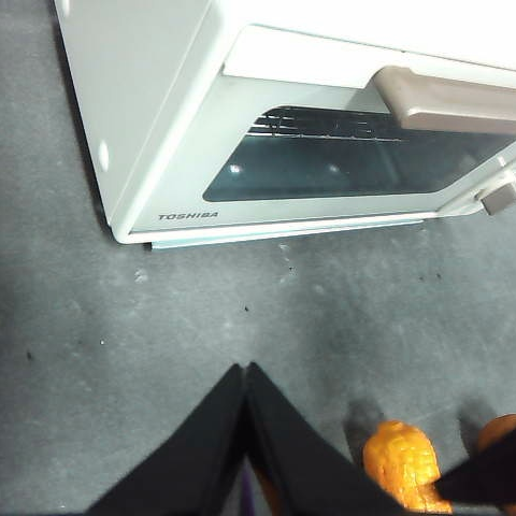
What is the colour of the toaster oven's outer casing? The outer casing of the toaster oven is white.
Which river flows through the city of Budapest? The Danube flows through Budapest.
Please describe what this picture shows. The picture shows a white Toshiba toaster oven on a dark grey surface, with bumpy orange objects and a dark gripper near the bottom edge.
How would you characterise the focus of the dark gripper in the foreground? Blurred and out of focus.
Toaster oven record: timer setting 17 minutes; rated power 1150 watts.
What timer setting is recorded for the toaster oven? 17 minutes.
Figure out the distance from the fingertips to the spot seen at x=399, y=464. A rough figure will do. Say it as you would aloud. two hundred thirty-seven millimetres
